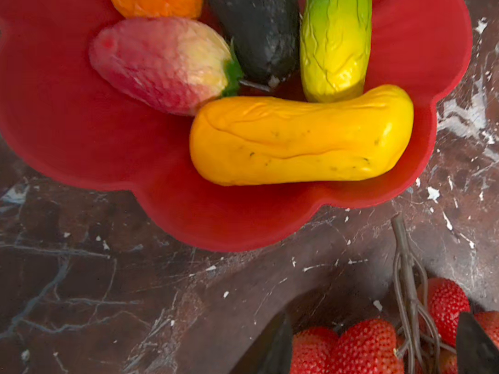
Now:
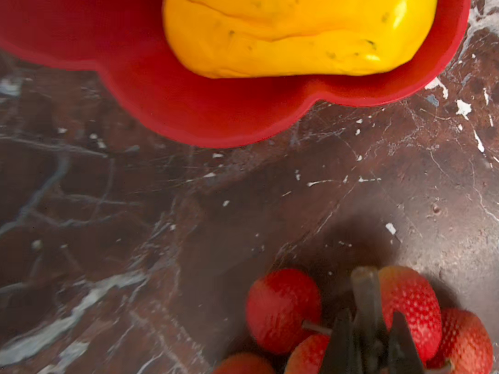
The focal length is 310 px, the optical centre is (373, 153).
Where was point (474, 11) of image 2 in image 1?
[437, 115]
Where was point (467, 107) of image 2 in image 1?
[436, 193]
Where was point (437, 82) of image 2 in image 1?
hidden
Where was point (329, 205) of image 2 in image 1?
[322, 288]
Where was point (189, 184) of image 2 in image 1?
[191, 278]
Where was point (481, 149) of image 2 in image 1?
[450, 227]
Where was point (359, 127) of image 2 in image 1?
[347, 214]
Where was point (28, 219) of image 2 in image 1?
[19, 329]
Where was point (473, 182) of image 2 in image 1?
[445, 256]
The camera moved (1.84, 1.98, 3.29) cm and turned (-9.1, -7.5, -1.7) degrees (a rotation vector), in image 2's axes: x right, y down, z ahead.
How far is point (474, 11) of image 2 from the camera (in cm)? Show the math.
Same point in image 1: (437, 115)
Lens distortion: small, but non-square pixels can throw off triangulation
Depth by eye ≈ 19.5 cm
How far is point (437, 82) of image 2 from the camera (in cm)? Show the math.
Same point in image 1: hidden, so can't triangulate
Depth by eye ≈ 19.2 cm
